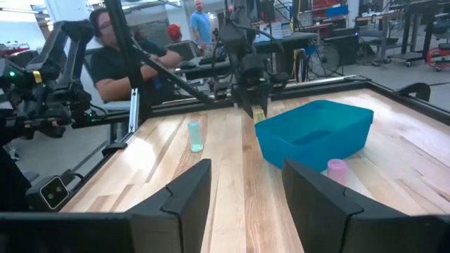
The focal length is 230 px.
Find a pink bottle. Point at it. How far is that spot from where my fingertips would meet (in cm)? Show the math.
Where the fingertips would meet: at (248, 166), depth ≈ 10.9 cm
Pink bottle: at (336, 171), depth ≈ 28.1 cm
Forward = object depth - fingertip depth = 28.1 - 10.9 = 17.2 cm
Right of the fingertips ≈ 12.6 cm
Down from the fingertips ≈ 3.5 cm
Straight-line distance = √(forward² + right² + down²) = √(17.2² + 12.6² + 3.5²) = 21.6 cm
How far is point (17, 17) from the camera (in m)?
3.063
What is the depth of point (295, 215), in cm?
9.1
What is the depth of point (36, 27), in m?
3.212
